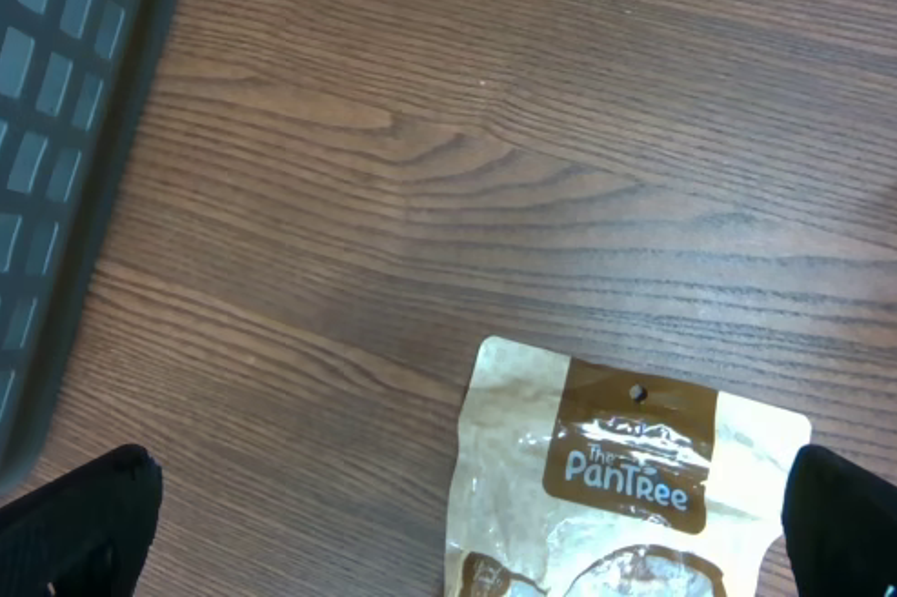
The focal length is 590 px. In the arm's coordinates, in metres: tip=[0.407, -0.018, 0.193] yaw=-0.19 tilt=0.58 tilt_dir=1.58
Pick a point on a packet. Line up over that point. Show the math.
Packet: at (619, 479)
Where the gripper would land: (511, 386)
Error right in the image ~ 0.049 m
Error up in the image ~ -0.038 m
Image right, in the arm's axes = (cos(yaw), sin(yaw)) = (cos(-0.19), sin(-0.19)) = (0.982, -0.189)
Image up, in the arm's axes = (-sin(yaw), cos(yaw)) = (0.189, 0.982)
Move = error right * image right + error up * image up = 0.049 * (0.982, -0.189) + (-0.038) * (0.189, 0.982) = (0.041, -0.047) m
Goal = tip + move = (0.407, -0.018) + (0.041, -0.047) = (0.448, -0.065) m
Length of the move = sqrt(0.041**2 + (-0.047)**2) = 0.062 m
Lined up to begin with (within 0.02 m)? 0.062 >= 0.02, so no
